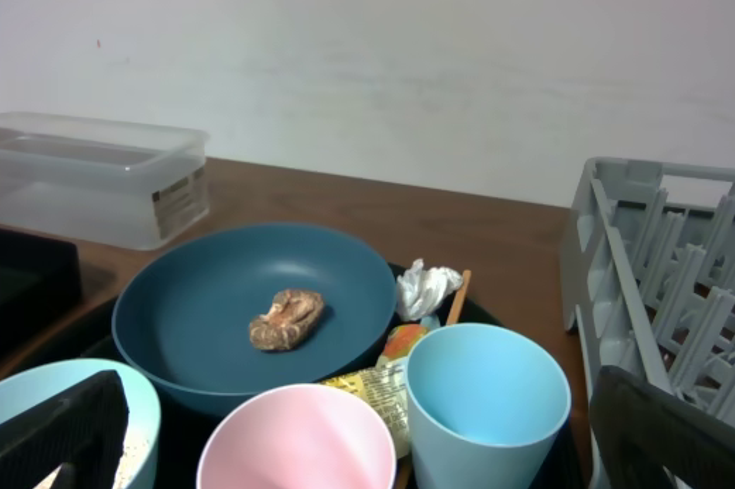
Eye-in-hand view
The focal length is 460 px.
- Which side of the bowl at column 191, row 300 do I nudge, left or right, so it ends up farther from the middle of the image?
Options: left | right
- right
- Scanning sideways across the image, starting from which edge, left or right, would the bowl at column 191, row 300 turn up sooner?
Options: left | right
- left
